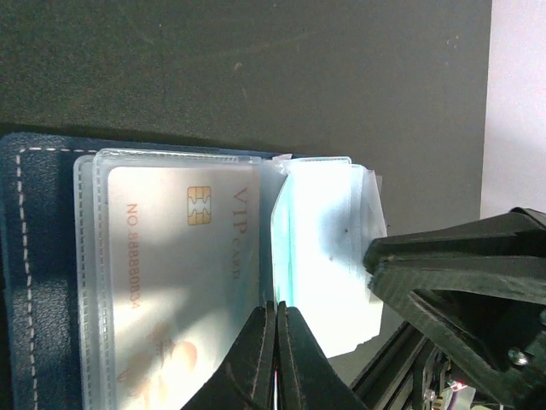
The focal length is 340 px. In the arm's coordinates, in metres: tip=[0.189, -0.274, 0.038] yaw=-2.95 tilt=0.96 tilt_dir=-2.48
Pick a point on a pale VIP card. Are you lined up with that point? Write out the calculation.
Pale VIP card: pixel (182, 224)
Where the gripper would land if lowered straight down: (226, 307)
Offset right in the picture ≈ -0.016 m
Offset up in the picture ≈ 0.029 m
Picture right, in the arm's axes = (cos(yaw), sin(yaw)) = (cos(-2.95), sin(-2.95)) = (-0.982, -0.190)
Picture up, in the arm's axes = (-sin(yaw), cos(yaw)) = (0.190, -0.982)
Move = offset right * picture right + offset up * picture up = -0.016 * (-0.982, -0.190) + 0.029 * (0.190, -0.982) = (0.021, -0.025) m
Target = tip + move = (0.189, -0.274) + (0.021, -0.025) = (0.210, -0.299) m
Length of the move = sqrt(0.021^2 + (-0.025)^2) = 0.033 m
Lined up (within 0.02 m)? 0.033 >= 0.02, so no
